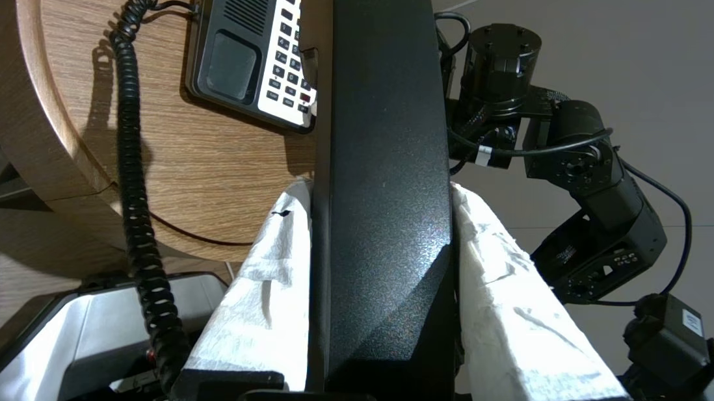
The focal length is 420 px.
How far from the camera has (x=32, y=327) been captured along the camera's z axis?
589mm

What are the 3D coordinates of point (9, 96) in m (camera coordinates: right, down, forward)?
(-0.285, -0.085, 0.334)

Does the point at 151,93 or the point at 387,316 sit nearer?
the point at 387,316

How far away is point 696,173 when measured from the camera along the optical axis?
2.308ft

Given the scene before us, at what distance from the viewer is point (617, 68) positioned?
2.560 feet

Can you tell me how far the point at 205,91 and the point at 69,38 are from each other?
4.37 inches

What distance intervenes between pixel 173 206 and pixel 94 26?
0.163 metres

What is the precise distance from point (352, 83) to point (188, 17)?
366 mm

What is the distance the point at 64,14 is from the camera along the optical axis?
32.6cm

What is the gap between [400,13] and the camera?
0.415 feet

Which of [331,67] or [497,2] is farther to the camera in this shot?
[497,2]

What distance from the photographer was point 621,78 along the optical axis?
2.549ft

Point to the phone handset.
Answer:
(384, 171)

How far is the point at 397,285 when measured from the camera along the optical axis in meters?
0.102

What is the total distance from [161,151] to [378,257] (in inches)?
13.40

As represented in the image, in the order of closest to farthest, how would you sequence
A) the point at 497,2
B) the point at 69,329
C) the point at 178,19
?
the point at 178,19 < the point at 69,329 < the point at 497,2

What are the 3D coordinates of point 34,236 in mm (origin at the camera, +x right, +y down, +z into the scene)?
(-613, 69, 769)

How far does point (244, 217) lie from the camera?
451 millimetres
